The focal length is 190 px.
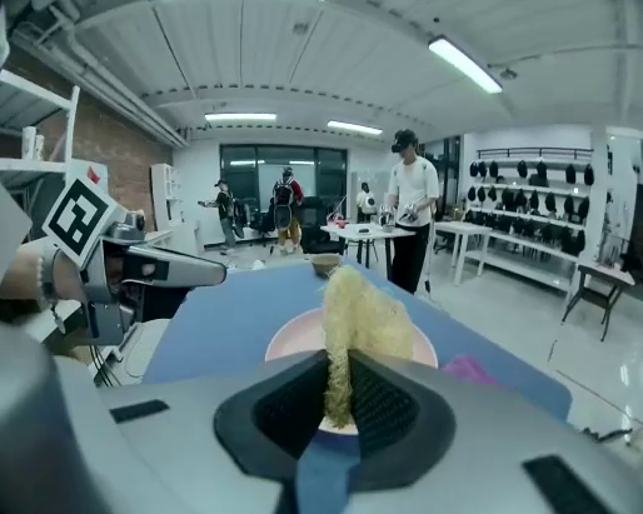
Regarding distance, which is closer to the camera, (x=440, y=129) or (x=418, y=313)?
(x=418, y=313)

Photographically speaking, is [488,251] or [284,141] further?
[284,141]

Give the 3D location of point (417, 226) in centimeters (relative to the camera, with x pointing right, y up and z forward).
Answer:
(88.2, 28.1, 160.3)

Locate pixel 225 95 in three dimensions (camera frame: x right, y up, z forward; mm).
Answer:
(-1487, 2398, 2183)

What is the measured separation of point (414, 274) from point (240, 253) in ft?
11.148

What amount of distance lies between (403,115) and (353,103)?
3.672ft

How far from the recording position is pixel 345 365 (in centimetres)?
9.5

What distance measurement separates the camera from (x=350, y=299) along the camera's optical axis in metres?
0.114

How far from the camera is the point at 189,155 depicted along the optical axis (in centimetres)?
372.7

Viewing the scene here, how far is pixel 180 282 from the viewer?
6.49 inches

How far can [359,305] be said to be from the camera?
11.3cm

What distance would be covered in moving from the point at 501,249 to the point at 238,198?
5947 mm

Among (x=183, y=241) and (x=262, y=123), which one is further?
(x=262, y=123)

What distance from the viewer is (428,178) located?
142.0 cm

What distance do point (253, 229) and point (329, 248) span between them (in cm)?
297.5

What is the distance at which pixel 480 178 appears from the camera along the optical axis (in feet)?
7.591

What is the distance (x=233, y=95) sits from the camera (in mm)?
2215

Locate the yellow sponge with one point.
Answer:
[353, 312]
